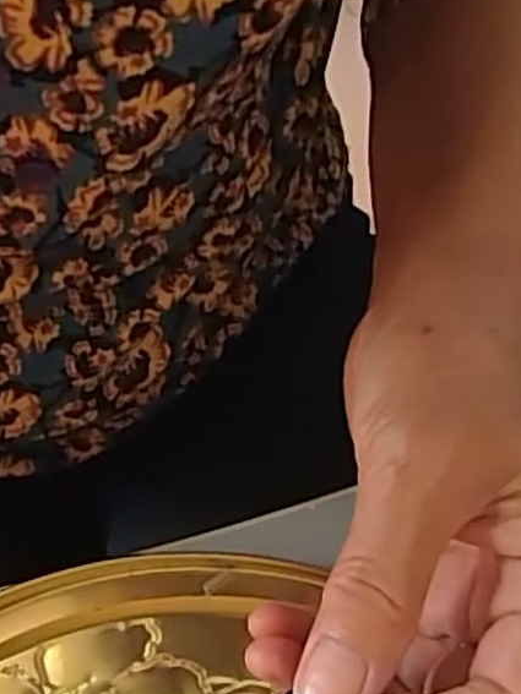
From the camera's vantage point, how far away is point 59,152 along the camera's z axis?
24.7cm

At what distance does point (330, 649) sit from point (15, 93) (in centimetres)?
15.8

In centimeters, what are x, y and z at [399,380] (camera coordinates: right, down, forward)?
(3.3, 0.9, 20.2)

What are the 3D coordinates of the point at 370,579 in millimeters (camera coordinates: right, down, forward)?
(25, 52, 184)

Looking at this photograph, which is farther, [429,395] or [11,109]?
[11,109]

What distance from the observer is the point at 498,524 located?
0.626ft

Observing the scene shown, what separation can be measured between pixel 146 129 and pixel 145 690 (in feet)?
0.537

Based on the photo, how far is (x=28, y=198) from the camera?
0.261 meters

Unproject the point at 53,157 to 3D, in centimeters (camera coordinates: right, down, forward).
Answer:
(-5.7, -5.0, 24.8)

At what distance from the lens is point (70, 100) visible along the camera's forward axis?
0.773ft

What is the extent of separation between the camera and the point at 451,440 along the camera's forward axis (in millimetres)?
188

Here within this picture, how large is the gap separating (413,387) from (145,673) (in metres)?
0.127

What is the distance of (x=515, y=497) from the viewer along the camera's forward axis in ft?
0.621

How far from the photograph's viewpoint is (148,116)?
0.799ft

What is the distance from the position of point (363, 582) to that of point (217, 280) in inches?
7.39

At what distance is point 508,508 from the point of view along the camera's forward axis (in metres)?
0.190

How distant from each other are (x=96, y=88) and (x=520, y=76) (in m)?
0.124

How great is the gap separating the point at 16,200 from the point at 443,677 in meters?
0.180

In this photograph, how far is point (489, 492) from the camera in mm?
190
